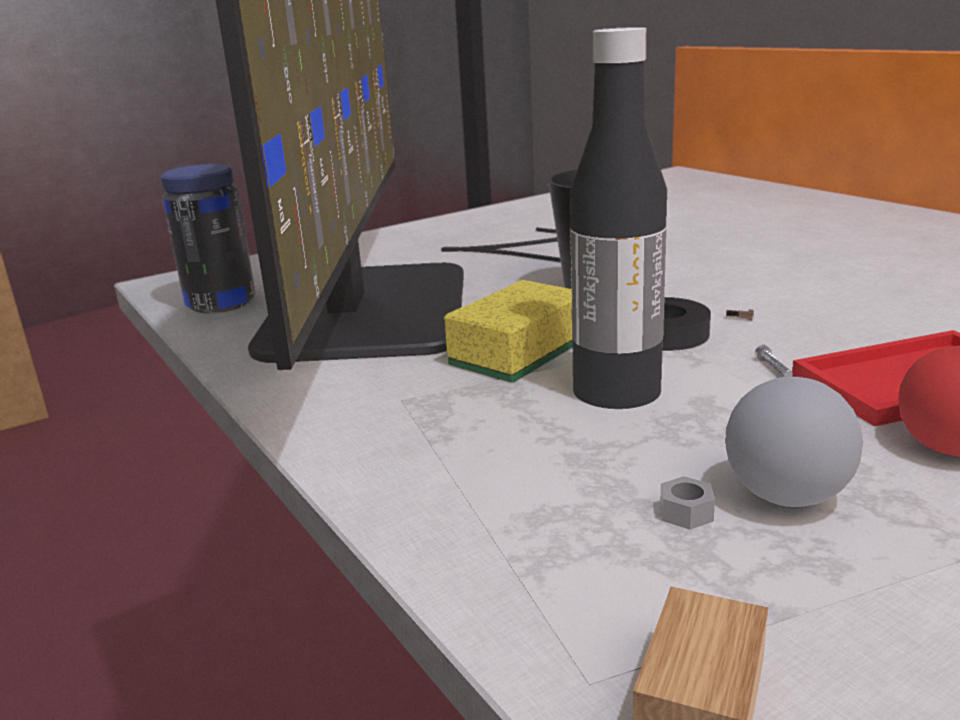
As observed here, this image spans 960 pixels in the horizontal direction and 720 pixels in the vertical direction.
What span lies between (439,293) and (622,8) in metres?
3.139

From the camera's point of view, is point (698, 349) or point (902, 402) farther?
point (698, 349)

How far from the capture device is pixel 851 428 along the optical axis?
41.1 cm

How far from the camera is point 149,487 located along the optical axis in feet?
6.045

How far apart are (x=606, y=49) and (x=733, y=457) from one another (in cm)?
24.0

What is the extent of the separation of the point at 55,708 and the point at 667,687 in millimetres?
1264

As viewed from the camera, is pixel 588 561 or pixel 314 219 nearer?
pixel 588 561

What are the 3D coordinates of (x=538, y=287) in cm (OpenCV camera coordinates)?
(4.6, -5.7, 66.5)

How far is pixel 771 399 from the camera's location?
41.8 cm

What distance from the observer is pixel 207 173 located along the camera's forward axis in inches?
28.92

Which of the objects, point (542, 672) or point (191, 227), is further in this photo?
point (191, 227)

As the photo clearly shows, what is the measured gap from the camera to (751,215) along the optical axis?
98.9 centimetres

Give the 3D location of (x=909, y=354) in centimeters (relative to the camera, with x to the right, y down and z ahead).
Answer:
(30.5, -0.4, 60.0)

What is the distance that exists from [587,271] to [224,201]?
375 millimetres

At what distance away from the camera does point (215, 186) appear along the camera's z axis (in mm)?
738

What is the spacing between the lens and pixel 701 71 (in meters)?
1.193

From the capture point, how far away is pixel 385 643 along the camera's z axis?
1.353 m

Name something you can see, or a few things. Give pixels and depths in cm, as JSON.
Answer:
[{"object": "monitor", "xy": [324, 184], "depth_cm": 57.1}, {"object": "ball", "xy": [794, 441], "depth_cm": 40.5}]
